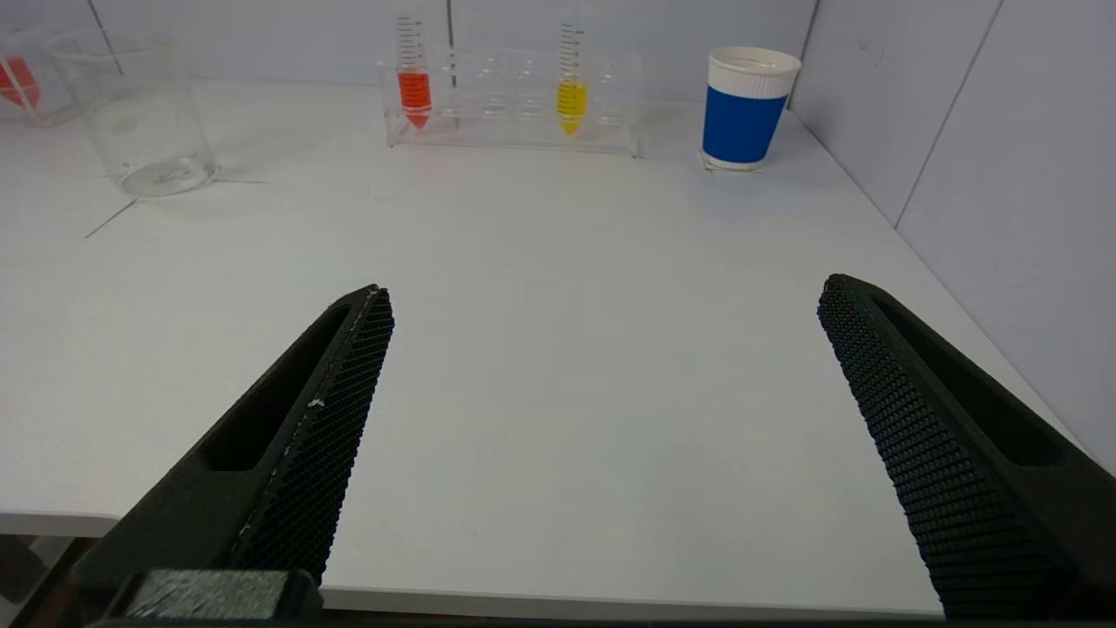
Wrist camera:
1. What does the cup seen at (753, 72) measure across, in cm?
approx. 6.3 centimetres
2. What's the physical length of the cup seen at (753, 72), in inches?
approx. 4.2 inches
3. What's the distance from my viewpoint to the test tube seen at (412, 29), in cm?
approx. 59.6 centimetres
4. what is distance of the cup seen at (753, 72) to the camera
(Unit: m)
approx. 0.454 metres
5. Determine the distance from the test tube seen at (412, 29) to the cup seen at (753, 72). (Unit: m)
approx. 0.359 metres
